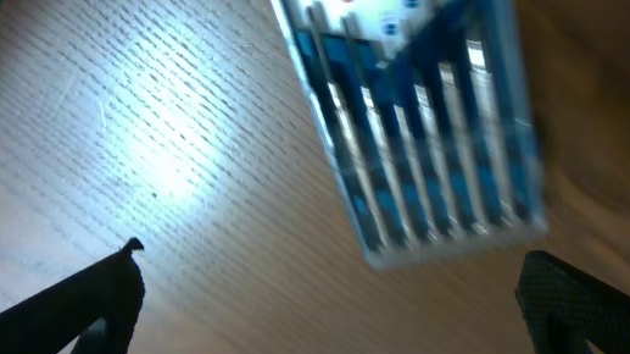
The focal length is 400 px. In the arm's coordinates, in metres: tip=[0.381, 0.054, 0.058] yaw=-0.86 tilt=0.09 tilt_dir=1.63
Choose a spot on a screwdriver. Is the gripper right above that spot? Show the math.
Screwdriver: pixel (339, 104)
Where the gripper would land: (339, 160)
Gap right in the image ~ 0.000 m
Gap up in the image ~ 0.024 m
Image right, in the arm's axes = (cos(yaw), sin(yaw)) = (cos(-0.86), sin(-0.86)) = (0.652, -0.758)
Image up, in the arm's axes = (-sin(yaw), cos(yaw)) = (0.758, 0.652)
Move = gap right * image right + gap up * image up = 0.000 * (0.652, -0.758) + 0.024 * (0.758, 0.652) = (0.018, 0.016) m
Target = tip + move = (0.381, 0.054) + (0.018, 0.016) = (0.399, 0.070) m
Length of the move = sqrt(0.018**2 + 0.016**2) = 0.024 m
Lined up (within 0.02 m)? 0.024 >= 0.02, so no
